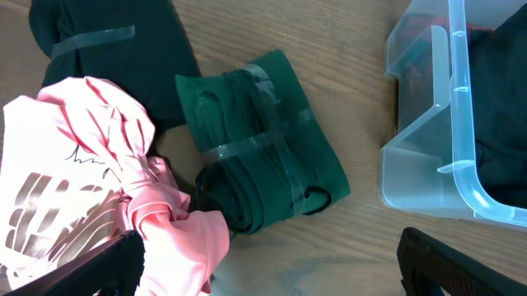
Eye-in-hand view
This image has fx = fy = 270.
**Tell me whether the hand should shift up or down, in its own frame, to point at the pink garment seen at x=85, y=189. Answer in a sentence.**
In the tool frame, pointing straight at the pink garment seen at x=85, y=189 requires the gripper to move down.

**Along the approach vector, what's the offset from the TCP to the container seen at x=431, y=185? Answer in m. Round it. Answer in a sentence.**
The forward offset of the container seen at x=431, y=185 from the gripper's fingertips along the gripper's pointing direction is 0.11 m.

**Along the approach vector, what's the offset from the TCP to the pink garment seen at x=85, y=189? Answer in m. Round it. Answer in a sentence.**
The forward offset of the pink garment seen at x=85, y=189 from the gripper's fingertips along the gripper's pointing direction is 0.11 m.

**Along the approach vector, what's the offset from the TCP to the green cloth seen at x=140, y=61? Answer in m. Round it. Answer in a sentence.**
The forward offset of the green cloth seen at x=140, y=61 from the gripper's fingertips along the gripper's pointing direction is 0.21 m.

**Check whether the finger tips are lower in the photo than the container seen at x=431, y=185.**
Yes.

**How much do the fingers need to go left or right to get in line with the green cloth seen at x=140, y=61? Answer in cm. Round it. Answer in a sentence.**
I need to move sideways to line up with the green cloth seen at x=140, y=61, and the move is 12 cm to the left.

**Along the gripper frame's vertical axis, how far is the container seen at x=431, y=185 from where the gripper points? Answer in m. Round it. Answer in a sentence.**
The up/down move of the end effector in its own frame that lines it up with the container seen at x=431, y=185 is 0.05 m down.

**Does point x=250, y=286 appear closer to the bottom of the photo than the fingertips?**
Yes.

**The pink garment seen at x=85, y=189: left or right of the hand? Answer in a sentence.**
The pink garment seen at x=85, y=189 lies to the gripper's left.

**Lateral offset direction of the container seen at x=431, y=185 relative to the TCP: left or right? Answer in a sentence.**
The side of the gripper that the container seen at x=431, y=185 is on is the right.

